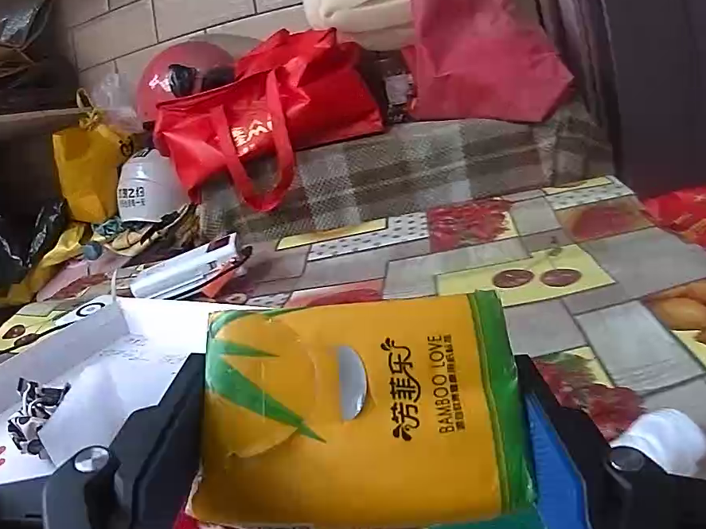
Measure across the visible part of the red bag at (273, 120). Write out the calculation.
True size ≈ 37.2 cm
Opposite edges: (180, 178), (356, 70)
Size in the image = √((356 - 180)² + (178 - 70)²) = 206 px
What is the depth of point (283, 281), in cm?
58.8
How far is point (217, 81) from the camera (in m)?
0.936
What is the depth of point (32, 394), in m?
0.292
